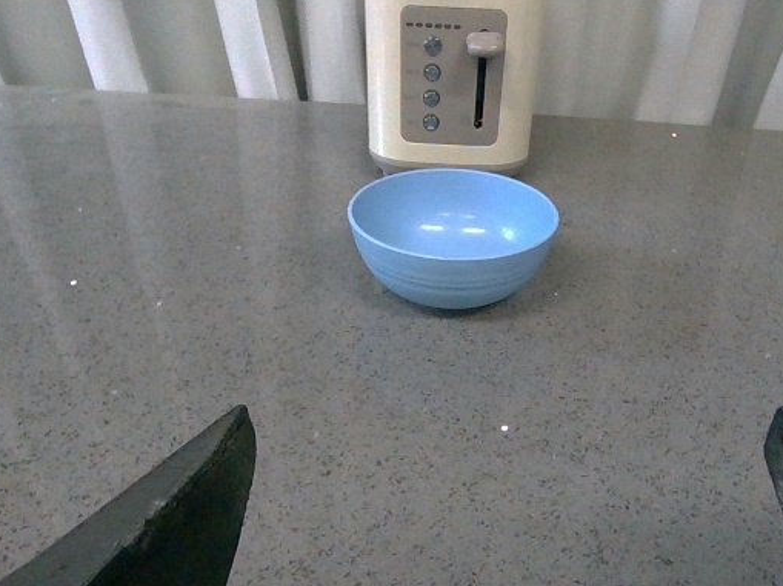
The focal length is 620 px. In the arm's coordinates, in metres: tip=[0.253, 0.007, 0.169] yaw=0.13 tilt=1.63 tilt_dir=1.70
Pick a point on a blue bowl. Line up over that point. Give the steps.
Blue bowl: pixel (453, 237)
Spot straight below the gripper: below the picture
Error right in the picture ≈ -0.001 m
Error up in the picture ≈ 0.354 m
Picture right, in the arm's axes = (cos(yaw), sin(yaw)) = (cos(0.13), sin(0.13)) = (0.992, 0.130)
Picture up, in the arm's axes = (-sin(yaw), cos(yaw)) = (-0.130, 0.992)
Move = error right * picture right + error up * picture up = -0.001 * (0.992, 0.130) + 0.354 * (-0.130, 0.992) = (-0.047, 0.351) m
New position = tip + move = (0.253, 0.007) + (-0.047, 0.351) = (0.206, 0.358) m
Length of the move = sqrt((-0.047)^2 + 0.351^2) = 0.354 m
Already lined up (within 0.02 m)? 0.354 >= 0.02, so no
